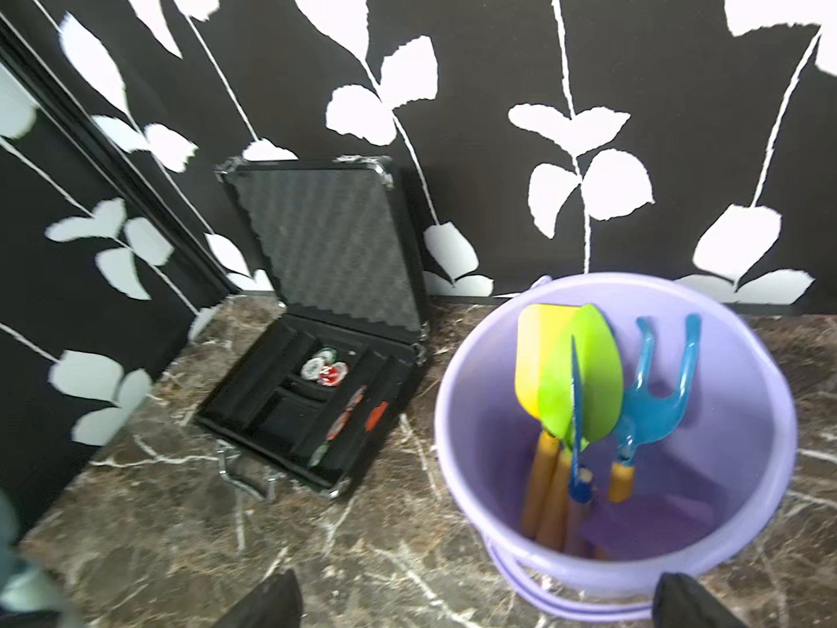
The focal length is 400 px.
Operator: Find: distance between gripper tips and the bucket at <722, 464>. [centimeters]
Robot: 26.0 cm
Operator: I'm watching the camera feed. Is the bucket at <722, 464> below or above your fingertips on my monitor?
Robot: above
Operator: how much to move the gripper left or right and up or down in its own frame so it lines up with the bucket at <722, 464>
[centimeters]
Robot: 17.7 cm to the right and 9.9 cm down
